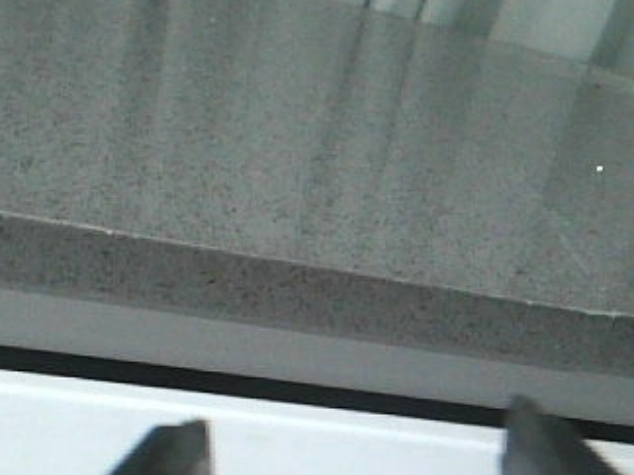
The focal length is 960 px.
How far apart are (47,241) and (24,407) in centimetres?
9.0

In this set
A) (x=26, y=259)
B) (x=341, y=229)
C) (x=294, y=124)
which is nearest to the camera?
(x=26, y=259)

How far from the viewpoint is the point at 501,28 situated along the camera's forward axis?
3.487 ft

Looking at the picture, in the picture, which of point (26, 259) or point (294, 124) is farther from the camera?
point (294, 124)

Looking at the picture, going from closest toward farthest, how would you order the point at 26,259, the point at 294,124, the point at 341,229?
the point at 26,259 → the point at 341,229 → the point at 294,124

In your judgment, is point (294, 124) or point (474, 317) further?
point (294, 124)

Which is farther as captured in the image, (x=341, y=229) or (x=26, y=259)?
(x=341, y=229)

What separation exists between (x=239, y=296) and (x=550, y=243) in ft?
0.740

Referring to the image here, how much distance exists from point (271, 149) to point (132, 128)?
0.092 metres

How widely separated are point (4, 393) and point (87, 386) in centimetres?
4.4

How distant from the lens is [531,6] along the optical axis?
1.057 m

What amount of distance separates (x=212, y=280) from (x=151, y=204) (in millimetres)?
58

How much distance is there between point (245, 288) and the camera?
20.88 inches

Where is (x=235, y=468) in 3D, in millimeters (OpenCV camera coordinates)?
(-43, 124, 514)

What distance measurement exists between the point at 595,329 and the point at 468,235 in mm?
99

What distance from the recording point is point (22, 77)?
0.649 meters

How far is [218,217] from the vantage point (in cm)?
54.7

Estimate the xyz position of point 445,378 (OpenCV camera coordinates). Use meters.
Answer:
(0.079, 0.087, 0.587)

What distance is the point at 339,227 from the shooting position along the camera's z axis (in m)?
0.577

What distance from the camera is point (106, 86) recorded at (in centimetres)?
67.4

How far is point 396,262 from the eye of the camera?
556mm

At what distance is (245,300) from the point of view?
0.534 meters

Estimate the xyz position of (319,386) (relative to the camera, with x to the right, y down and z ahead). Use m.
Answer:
(0.002, 0.090, 0.580)
